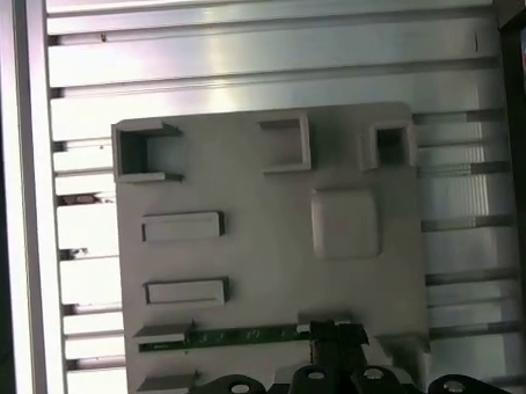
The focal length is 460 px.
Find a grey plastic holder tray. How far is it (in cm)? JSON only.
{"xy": [267, 221], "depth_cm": 32.9}
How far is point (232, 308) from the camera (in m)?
0.327
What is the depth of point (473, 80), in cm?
34.4
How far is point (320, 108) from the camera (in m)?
0.335
